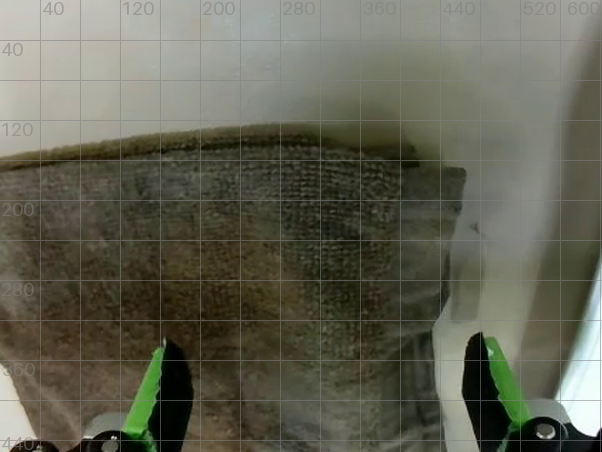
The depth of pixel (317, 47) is twelve centimetres.
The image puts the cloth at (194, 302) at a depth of fourteen centimetres.
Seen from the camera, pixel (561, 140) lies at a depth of thirteen centimetres.
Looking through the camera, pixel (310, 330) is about fourteen centimetres away.
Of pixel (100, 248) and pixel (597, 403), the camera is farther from pixel (597, 403).
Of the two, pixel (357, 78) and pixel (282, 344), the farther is pixel (282, 344).
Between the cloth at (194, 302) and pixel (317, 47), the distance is eight centimetres.
